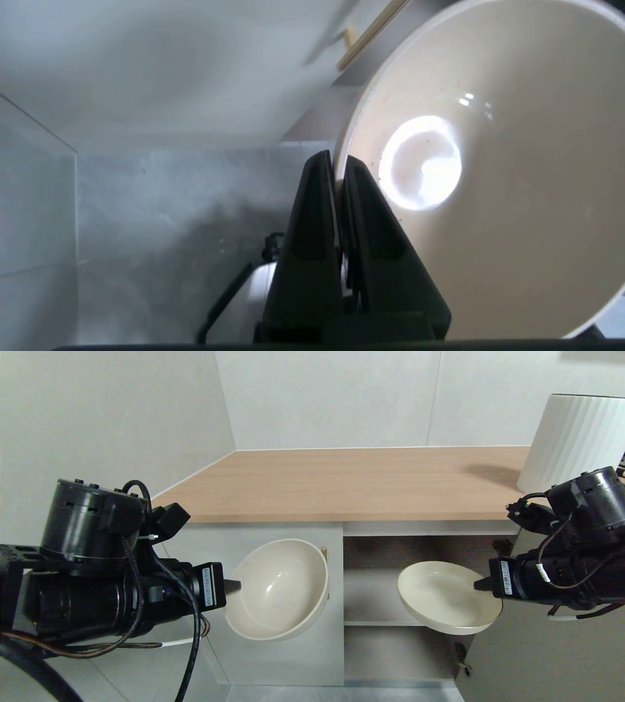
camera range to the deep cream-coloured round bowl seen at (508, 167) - 18 cm.
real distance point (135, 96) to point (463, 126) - 40 cm.
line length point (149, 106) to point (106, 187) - 37 cm.
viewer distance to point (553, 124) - 17 cm.
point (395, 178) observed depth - 18 cm.
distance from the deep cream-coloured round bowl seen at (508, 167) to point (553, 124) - 3 cm.
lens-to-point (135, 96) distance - 41 cm.
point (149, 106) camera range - 45 cm.
